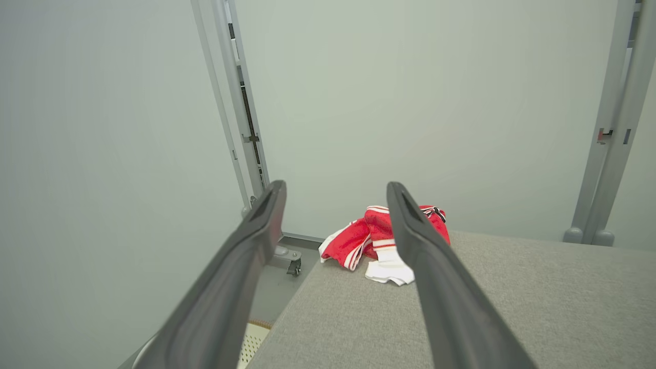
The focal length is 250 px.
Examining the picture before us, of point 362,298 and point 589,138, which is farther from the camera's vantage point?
point 589,138

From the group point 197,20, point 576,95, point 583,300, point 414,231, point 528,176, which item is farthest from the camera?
point 197,20

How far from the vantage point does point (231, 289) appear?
6.3cm

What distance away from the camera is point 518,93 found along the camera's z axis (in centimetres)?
58.0

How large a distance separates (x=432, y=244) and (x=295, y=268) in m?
0.886

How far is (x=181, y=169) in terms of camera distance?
69.7 centimetres

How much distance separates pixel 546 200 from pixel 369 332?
0.627 metres

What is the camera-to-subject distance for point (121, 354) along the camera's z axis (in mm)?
574

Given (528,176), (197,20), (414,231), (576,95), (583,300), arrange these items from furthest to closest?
(197,20)
(528,176)
(576,95)
(583,300)
(414,231)

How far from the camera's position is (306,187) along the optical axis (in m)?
0.925

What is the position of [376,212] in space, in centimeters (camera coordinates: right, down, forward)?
(8.3, 6.2, 42.3)

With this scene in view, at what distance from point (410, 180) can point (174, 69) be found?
28.72 inches

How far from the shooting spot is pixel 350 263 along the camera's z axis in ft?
1.329

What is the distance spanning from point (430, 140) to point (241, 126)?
625mm

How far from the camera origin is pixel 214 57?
0.761 metres

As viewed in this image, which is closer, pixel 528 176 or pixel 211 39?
pixel 528 176

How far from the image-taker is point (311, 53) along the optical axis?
739mm

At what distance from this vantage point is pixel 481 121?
632 mm

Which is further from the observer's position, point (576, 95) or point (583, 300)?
point (576, 95)

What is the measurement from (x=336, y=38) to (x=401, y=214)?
2.389 feet

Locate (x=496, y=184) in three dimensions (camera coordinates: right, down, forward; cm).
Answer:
(45.6, 2.4, 66.9)

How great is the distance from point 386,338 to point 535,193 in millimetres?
605

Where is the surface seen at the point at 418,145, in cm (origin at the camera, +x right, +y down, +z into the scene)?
(26.1, -8.8, 71.4)
